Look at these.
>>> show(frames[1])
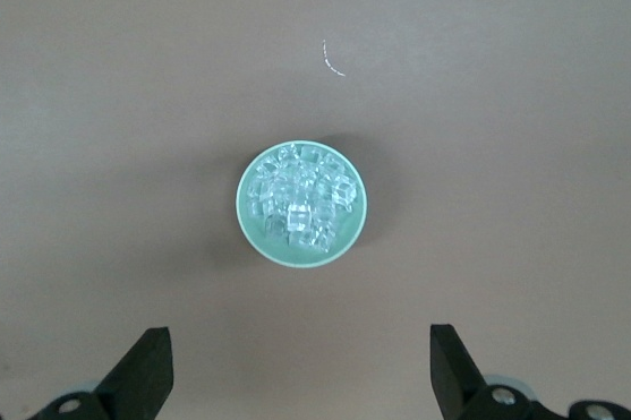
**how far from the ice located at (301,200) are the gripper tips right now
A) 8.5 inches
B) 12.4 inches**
B

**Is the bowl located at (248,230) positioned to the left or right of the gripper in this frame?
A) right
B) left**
B

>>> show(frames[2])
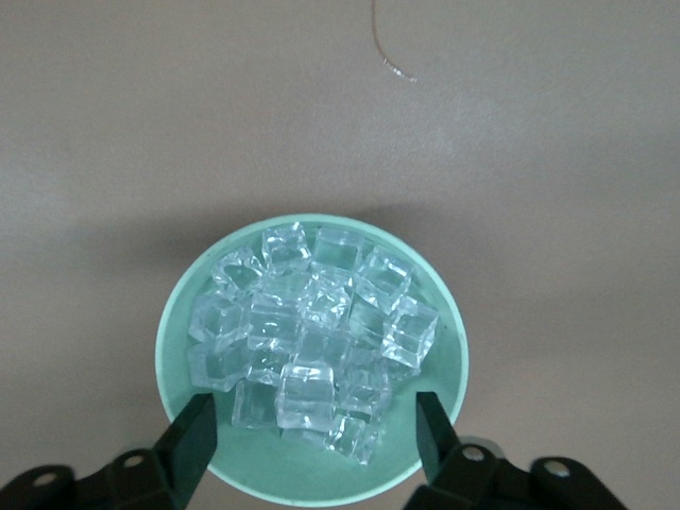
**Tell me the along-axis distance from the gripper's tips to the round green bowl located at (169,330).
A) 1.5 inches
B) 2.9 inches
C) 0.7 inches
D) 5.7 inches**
C

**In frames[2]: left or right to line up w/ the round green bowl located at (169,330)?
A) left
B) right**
A

